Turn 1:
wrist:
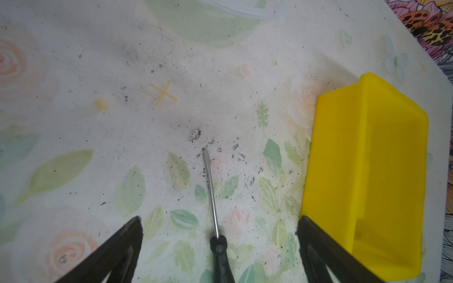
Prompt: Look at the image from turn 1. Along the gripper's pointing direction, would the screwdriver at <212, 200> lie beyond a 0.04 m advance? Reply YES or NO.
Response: YES

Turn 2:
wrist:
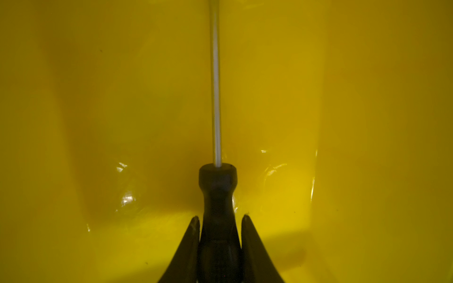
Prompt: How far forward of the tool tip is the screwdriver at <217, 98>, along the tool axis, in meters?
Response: 0.03

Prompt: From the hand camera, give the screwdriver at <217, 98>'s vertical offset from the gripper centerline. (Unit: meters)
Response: up by 0.07

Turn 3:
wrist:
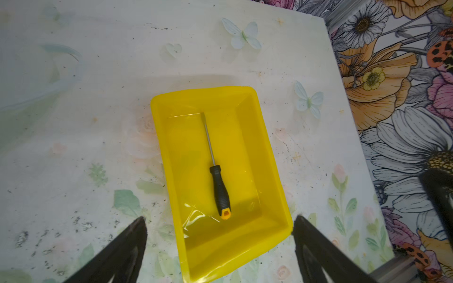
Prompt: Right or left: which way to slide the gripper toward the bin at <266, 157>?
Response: right

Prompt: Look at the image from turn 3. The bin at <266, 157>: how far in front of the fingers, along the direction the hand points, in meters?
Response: 0.18

